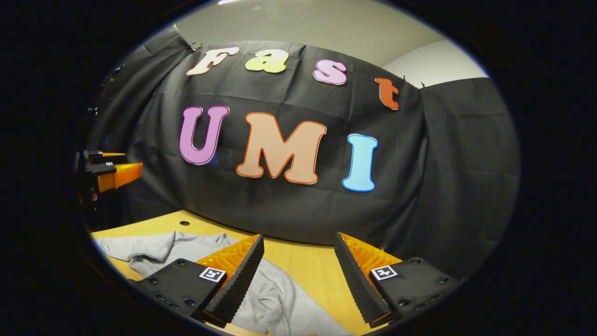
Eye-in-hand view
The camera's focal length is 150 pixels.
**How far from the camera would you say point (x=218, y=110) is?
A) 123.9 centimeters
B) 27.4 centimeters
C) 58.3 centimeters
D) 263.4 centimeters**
C

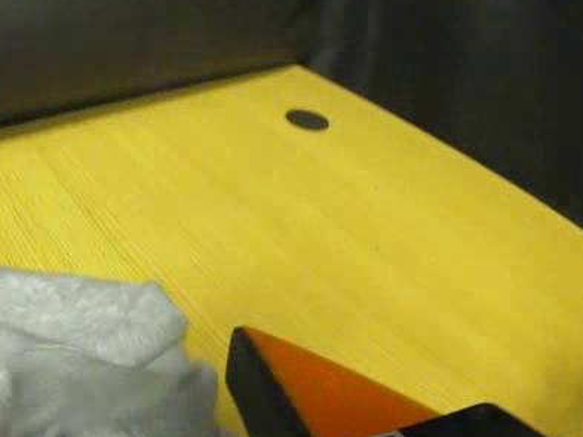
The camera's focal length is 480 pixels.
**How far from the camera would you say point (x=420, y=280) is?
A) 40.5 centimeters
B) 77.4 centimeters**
A

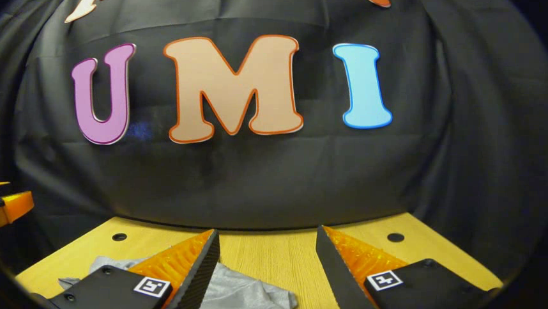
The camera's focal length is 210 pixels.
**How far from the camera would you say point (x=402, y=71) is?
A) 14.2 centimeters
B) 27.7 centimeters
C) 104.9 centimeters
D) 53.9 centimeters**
D

